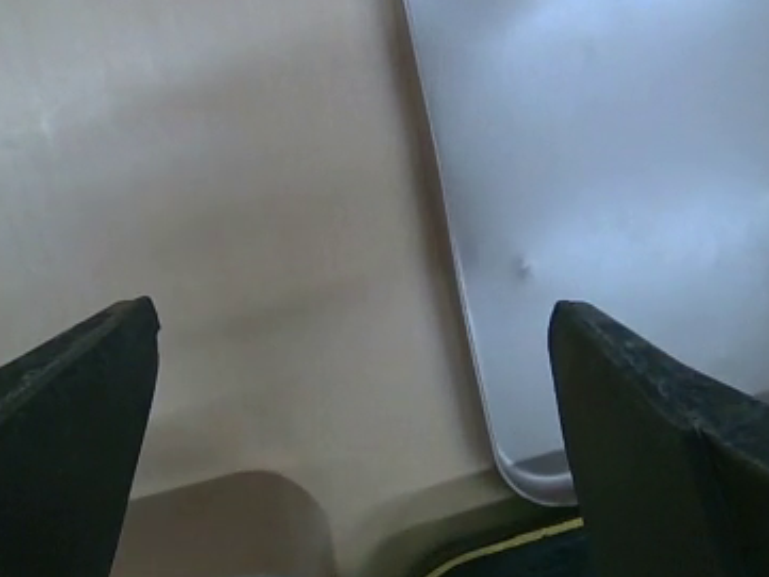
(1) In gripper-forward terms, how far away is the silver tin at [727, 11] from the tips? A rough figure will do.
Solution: 0.11 m.
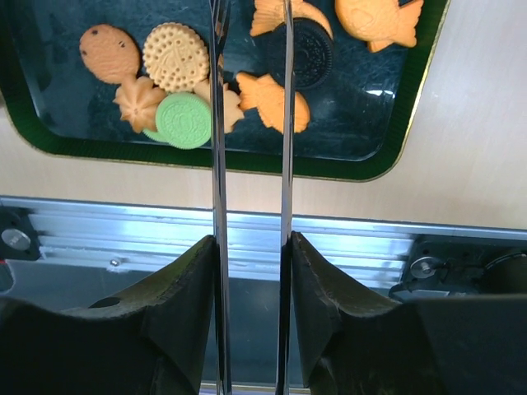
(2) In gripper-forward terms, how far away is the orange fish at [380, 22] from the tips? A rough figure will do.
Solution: 0.14 m.
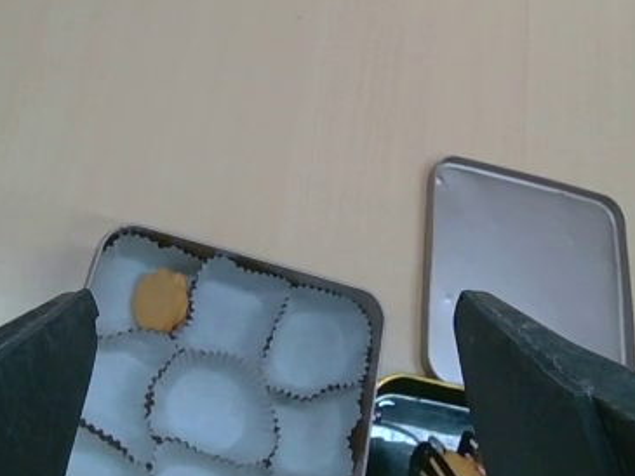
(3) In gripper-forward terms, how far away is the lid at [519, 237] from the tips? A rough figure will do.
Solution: 0.26 m.
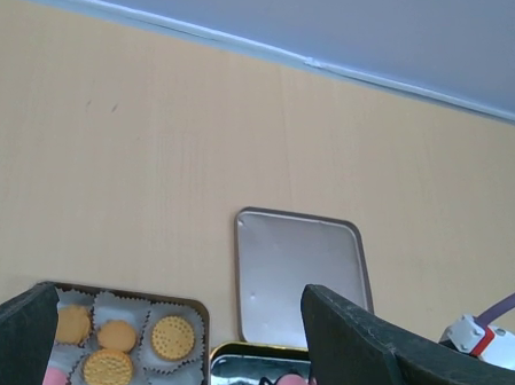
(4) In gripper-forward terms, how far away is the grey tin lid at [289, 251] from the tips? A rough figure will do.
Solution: 0.27 m.
